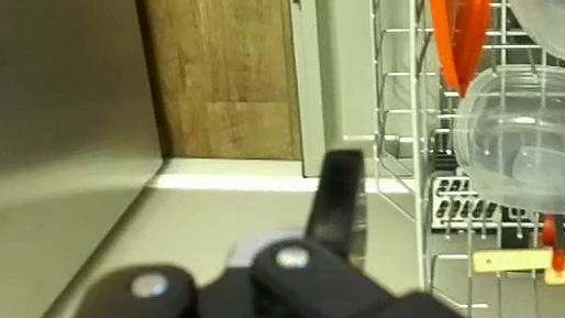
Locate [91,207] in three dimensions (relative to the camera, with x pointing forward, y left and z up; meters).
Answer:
(1.229, 0.263, -0.066)

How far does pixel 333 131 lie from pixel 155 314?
45.57 inches

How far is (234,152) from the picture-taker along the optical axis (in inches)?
60.33

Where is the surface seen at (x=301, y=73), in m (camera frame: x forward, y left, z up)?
(1.219, -0.030, 0.129)

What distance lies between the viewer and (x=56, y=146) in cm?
112.3

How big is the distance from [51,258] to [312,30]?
46.0 cm

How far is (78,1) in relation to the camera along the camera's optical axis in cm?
117.5

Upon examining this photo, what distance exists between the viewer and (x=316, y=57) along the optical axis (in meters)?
1.199

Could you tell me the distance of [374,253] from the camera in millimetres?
1208

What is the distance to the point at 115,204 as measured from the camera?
1.315 meters

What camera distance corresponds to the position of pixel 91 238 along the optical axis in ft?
4.042

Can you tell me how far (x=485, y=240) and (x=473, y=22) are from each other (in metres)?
0.325

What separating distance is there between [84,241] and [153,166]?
0.270 m

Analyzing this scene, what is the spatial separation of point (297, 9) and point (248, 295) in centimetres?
108.8

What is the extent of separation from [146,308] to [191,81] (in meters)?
1.388

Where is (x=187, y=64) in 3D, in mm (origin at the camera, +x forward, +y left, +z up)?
(1468, 162, 168)

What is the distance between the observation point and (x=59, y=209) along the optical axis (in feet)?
3.722

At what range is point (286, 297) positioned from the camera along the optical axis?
0.112 m
